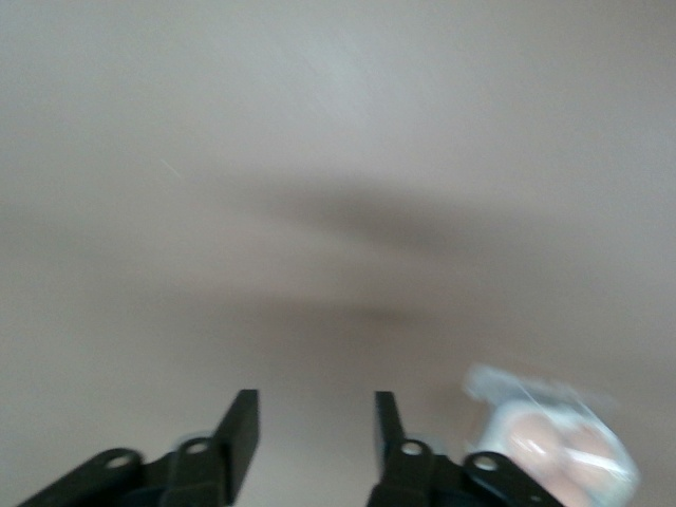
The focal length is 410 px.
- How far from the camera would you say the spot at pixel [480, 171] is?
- 31.3 cm
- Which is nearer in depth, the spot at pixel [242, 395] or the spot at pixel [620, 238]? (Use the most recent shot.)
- the spot at pixel [242, 395]
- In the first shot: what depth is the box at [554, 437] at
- 32.4 cm
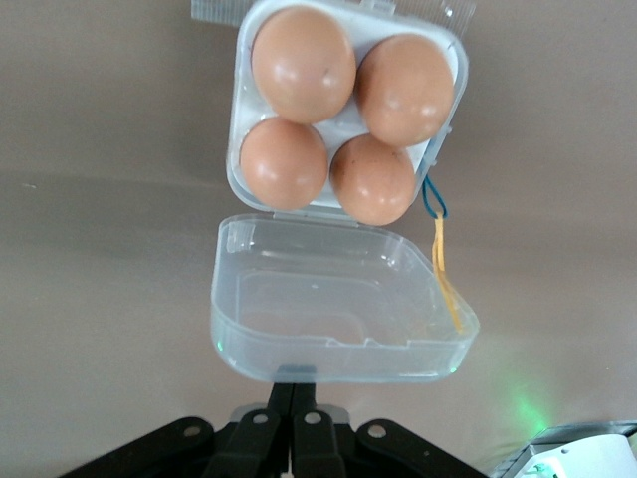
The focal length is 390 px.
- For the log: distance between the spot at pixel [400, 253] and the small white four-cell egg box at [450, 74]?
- 10.3 cm
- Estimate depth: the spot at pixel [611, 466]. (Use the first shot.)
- 32.0 cm
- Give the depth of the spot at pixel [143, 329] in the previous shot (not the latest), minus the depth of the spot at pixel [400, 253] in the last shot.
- 13.4 cm
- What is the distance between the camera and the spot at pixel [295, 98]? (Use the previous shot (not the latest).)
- 30.4 cm
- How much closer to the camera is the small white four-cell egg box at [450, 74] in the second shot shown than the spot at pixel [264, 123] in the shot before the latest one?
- 14.6 cm
